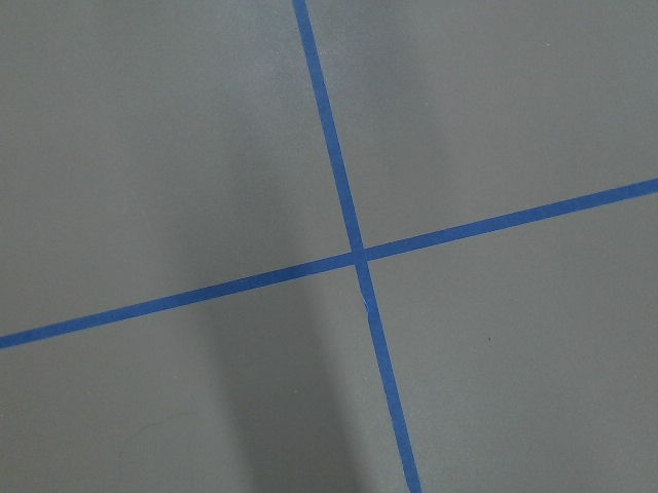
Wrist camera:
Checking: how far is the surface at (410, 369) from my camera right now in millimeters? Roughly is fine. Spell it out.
three hundred sixty-three millimetres
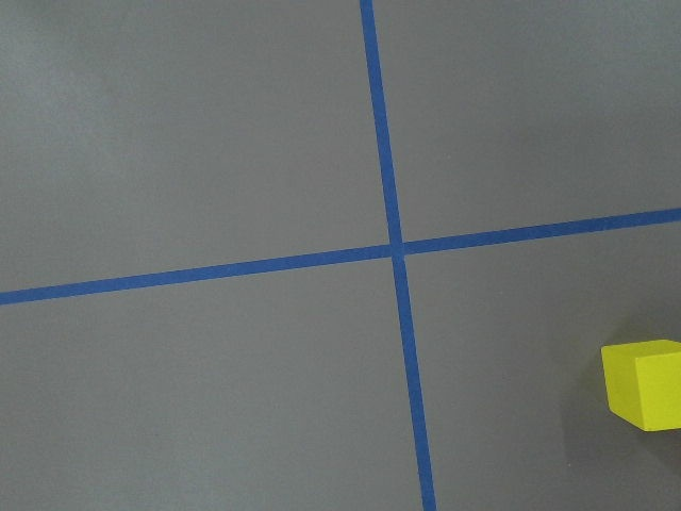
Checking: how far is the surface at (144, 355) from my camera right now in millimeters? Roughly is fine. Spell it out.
three hundred ninety-three millimetres
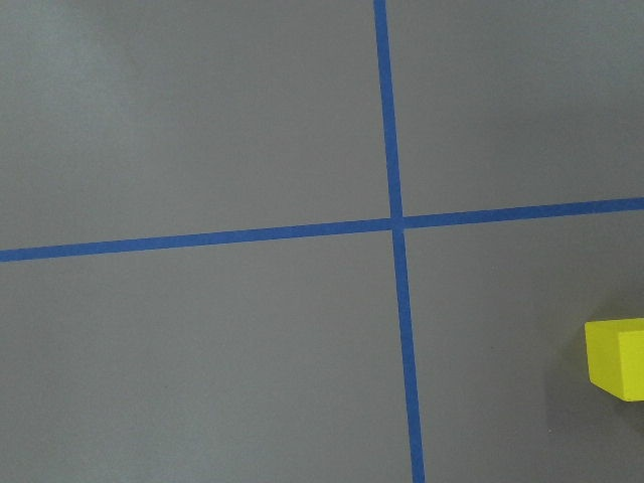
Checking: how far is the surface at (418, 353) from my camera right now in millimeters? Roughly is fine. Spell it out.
three hundred eighty-six millimetres
